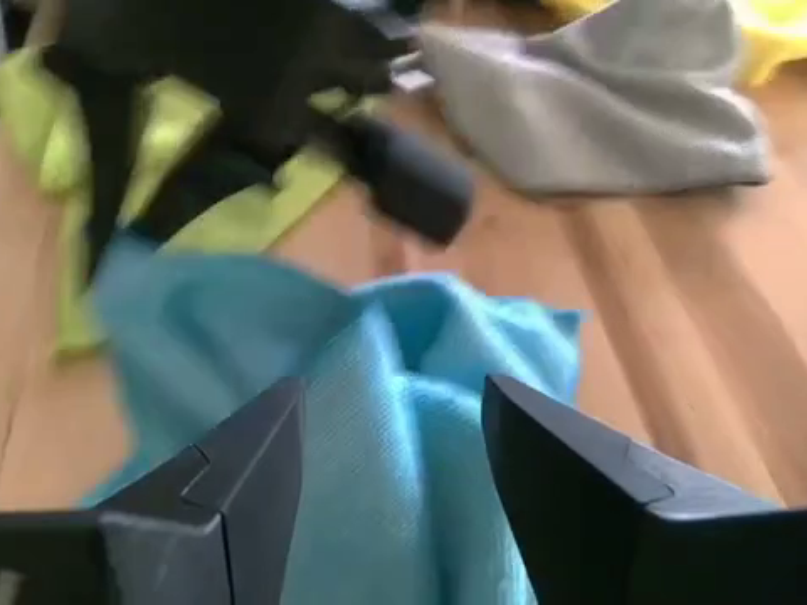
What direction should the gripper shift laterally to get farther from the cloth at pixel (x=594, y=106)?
left
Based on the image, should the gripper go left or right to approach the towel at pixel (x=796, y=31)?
right
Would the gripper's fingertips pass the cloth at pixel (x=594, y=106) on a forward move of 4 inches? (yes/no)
no
